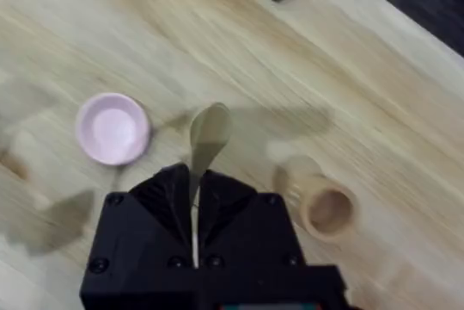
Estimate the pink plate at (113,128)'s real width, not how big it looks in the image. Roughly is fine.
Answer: approximately 82 millimetres
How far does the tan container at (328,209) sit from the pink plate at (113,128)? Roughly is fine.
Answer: approximately 246 millimetres
